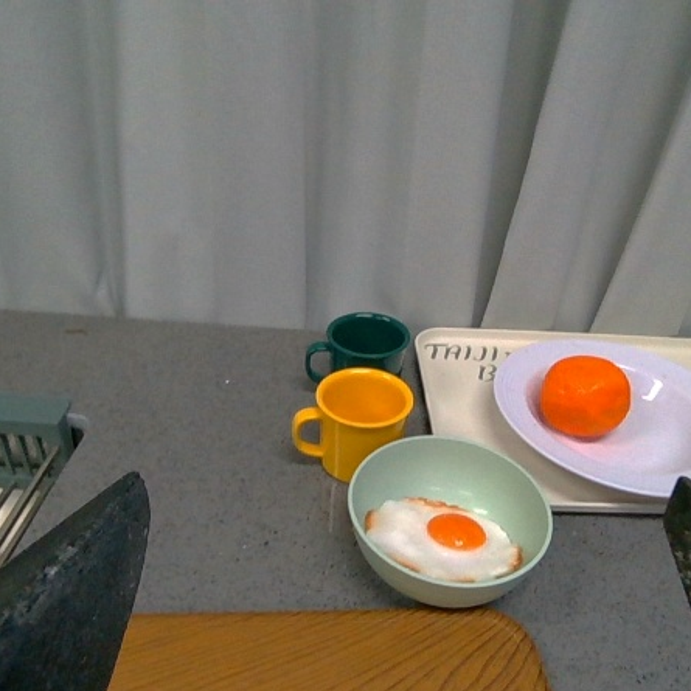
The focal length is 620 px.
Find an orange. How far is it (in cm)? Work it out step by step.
Pixel: (583, 393)
Edge pixels: (539, 398), (631, 398)
Size in pixels = 631 - 539 = 92 px
Real size: about 7.6 cm
Distance = focal length * real size / size in pixels = 620 * 7.6 / 92 = 51.2 cm
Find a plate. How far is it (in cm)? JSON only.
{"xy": [688, 437], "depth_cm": 57.6}
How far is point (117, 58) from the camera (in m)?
0.557
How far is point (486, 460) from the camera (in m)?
0.457
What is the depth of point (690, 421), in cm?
59.2
